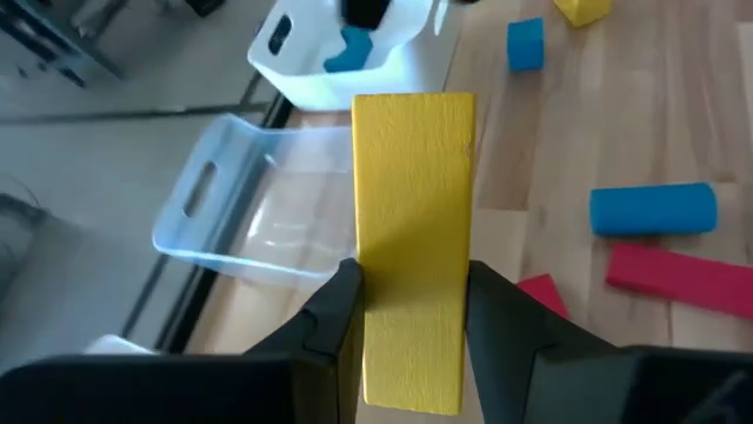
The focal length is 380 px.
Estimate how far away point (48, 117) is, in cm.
306.3
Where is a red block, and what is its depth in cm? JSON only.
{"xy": [545, 290], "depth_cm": 24.3}
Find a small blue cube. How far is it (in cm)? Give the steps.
Location: (526, 30)
Endpoints: (507, 44), (544, 44)
Apparent size = 544 - 507 = 37 px
True size: about 3.1 cm
Distance = focal length * true size / apparent size = 380 * 3.1 / 37 = 31.8 cm
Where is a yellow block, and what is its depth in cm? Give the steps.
Location: (414, 137)
Endpoints: (358, 255), (468, 253)
Apparent size = sqrt((468 - 358)^2 + (255 - 253)^2) = 110 px
True size: about 2.9 cm
Distance = focal length * true size / apparent size = 380 * 2.9 / 110 = 10.0 cm
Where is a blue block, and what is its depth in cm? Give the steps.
Location: (673, 207)
Endpoints: (652, 187), (655, 234)
Apparent size = sqrt((655 - 652)^2 + (234 - 187)^2) = 47 px
True size: about 2.9 cm
Distance = focal length * true size / apparent size = 380 * 2.9 / 47 = 23.4 cm
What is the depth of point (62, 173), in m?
2.523
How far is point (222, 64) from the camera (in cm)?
243.2
